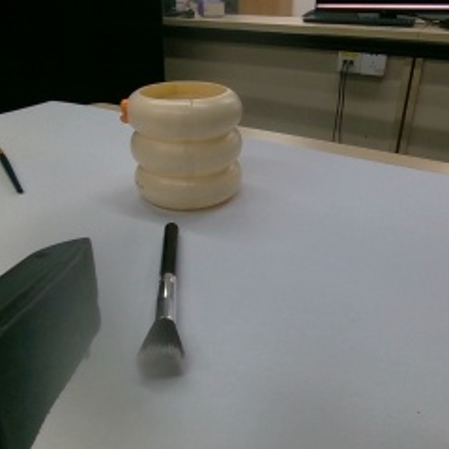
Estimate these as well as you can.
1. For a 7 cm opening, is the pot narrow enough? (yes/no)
No
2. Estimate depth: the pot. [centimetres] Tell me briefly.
Seen from the camera, the pot lies at a depth of 33.9 cm.
